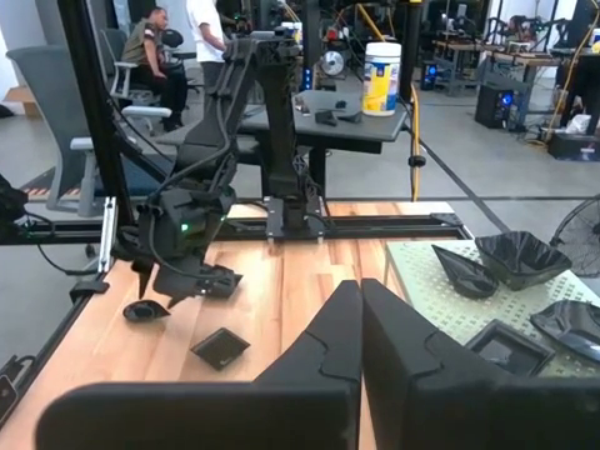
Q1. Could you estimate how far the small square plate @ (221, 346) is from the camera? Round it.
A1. 0.6m

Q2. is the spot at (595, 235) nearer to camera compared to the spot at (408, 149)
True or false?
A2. true

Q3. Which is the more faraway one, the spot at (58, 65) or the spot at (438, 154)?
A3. the spot at (438, 154)

